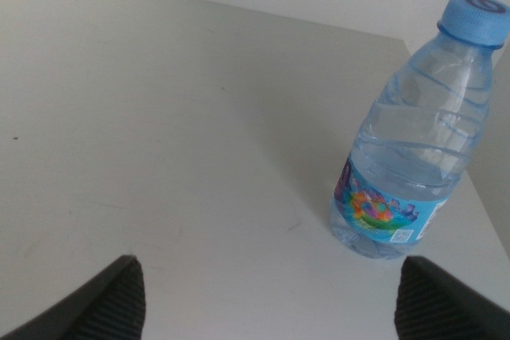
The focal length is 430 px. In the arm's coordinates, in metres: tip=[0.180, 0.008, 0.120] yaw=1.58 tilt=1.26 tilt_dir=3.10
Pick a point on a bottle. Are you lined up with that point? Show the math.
Bottle: at (419, 132)
Where the gripper would land if it went straight down: below the picture
Offset right in the picture ≈ 0.085 m
Offset up in the picture ≈ 0.119 m
Picture right, in the arm's axes = (cos(yaw), sin(yaw)) = (cos(1.58), sin(1.58)) = (-0.009, 1.000)
Picture up, in the arm's axes = (-sin(yaw), cos(yaw)) = (-1.000, -0.009)
Move = offset right * picture right + offset up * picture up = 0.085 * (-0.009, 1.000) + 0.119 * (-1.000, -0.009) = (-0.120, 0.084) m
Target = tip + move = (0.180, 0.008) + (-0.120, 0.084) = (0.060, 0.092) m
Distance to move = sqrt((-0.120)^2 + 0.084^2) = 0.146 m
Lined up (within 0.02 m)? 0.146 >= 0.02, so no
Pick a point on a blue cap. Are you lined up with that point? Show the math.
Blue cap: at (476, 20)
Where the gripper would land if it went straight down: below the picture
Offset right in the picture ≈ 0.088 m
Offset up in the picture ≈ 0.123 m
Picture right, in the arm's axes = (cos(yaw), sin(yaw)) = (cos(1.58), sin(1.58)) = (-0.009, 1.000)
Picture up, in the arm's axes = (-sin(yaw), cos(yaw)) = (-1.000, -0.009)
Move = offset right * picture right + offset up * picture up = 0.088 * (-0.009, 1.000) + 0.123 * (-1.000, -0.009) = (-0.124, 0.087) m
Target = tip + move = (0.180, 0.008) + (-0.124, 0.087) = (0.056, 0.095) m
Distance to move = sqrt((-0.124)^2 + 0.087^2) = 0.151 m
Lined up (within 0.02 m)? 0.151 >= 0.02, so no
